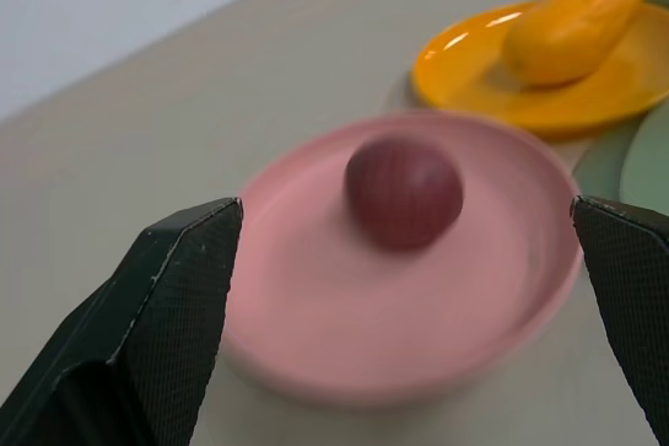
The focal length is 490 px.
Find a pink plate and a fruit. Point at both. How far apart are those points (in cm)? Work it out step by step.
Pink plate: at (343, 322), depth ≈ 22.5 cm
Fruit: at (403, 184), depth ≈ 22.7 cm
Difference in the image plane ≈ 7.0 cm
Depth difference = 22.7 − 22.5 = 0.2 cm
Straight-line distance = √(difference in the image plane² + depth difference²) = √(7.0² + 0.2²) = 7.0 cm
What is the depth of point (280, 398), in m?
0.203
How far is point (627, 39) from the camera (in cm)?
34.9
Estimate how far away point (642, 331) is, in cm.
7.8
